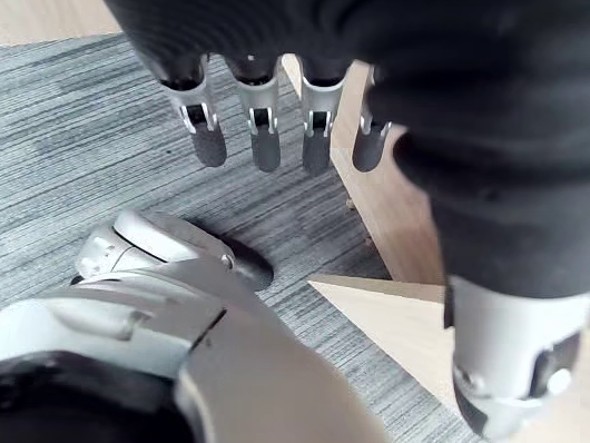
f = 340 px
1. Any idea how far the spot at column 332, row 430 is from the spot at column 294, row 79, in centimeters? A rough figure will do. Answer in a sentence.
From the spot at column 332, row 430 to the spot at column 294, row 79 it is 64 cm.
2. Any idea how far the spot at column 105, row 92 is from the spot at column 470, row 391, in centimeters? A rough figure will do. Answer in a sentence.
From the spot at column 105, row 92 to the spot at column 470, row 391 it is 65 cm.
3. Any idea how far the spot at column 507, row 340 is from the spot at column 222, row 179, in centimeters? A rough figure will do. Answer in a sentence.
From the spot at column 507, row 340 to the spot at column 222, row 179 it is 57 cm.
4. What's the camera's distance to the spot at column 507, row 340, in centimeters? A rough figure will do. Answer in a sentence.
Relative to the camera, the spot at column 507, row 340 sits at a depth of 6 cm.
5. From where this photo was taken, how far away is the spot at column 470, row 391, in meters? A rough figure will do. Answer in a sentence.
The camera sees the spot at column 470, row 391 at a depth of 0.07 m.
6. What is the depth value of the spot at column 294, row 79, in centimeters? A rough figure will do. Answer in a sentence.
The distance between the lens and the spot at column 294, row 79 is 64 cm.
